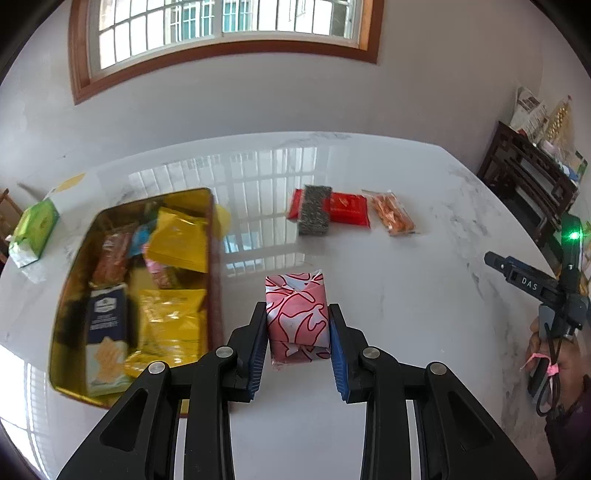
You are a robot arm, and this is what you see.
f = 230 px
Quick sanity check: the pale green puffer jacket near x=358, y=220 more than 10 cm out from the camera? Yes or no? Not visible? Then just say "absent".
absent
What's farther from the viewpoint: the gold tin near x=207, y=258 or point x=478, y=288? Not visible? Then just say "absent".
point x=478, y=288
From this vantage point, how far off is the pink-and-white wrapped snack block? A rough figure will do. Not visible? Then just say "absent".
10 cm
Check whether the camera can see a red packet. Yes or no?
yes
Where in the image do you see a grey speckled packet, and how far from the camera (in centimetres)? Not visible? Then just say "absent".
x=314, y=210, 26 cm
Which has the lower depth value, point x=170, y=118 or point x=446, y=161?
point x=446, y=161
